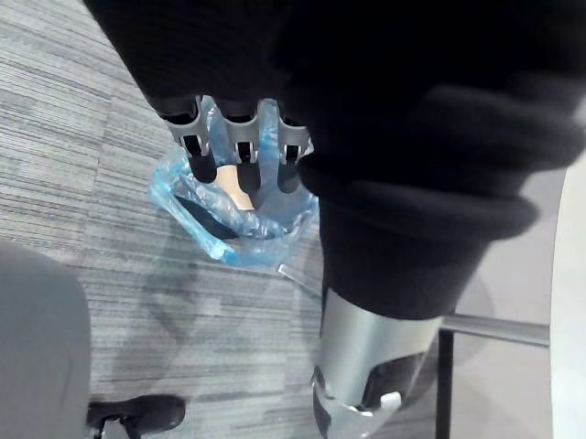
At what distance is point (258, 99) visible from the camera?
0.076 metres

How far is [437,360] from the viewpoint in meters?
0.967

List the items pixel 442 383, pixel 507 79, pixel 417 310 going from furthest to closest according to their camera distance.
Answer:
pixel 442 383 → pixel 417 310 → pixel 507 79

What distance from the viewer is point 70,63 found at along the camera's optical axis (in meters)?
0.485

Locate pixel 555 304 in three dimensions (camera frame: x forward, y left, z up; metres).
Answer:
(0.217, -0.201, -0.059)

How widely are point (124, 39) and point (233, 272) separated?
0.581 m

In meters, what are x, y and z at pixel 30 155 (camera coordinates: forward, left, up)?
(0.450, 0.442, 0.120)

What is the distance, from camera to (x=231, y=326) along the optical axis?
0.609 meters

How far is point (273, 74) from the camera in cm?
6.2

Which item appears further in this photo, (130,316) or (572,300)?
(130,316)

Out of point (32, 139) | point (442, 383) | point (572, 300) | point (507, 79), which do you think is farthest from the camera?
point (442, 383)

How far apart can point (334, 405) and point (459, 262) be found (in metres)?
0.067

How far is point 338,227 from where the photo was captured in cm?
6.7

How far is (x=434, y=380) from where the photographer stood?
94.9cm

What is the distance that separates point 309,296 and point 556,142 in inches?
27.31

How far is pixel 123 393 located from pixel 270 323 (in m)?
0.303

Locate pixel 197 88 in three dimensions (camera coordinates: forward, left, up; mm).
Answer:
(75, 28, 38)

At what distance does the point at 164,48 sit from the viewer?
2.48 inches

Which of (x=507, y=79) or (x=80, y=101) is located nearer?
(x=507, y=79)

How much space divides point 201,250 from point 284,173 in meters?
0.470

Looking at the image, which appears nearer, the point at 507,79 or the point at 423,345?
the point at 507,79

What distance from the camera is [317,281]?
734 mm

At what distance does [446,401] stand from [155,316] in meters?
0.992
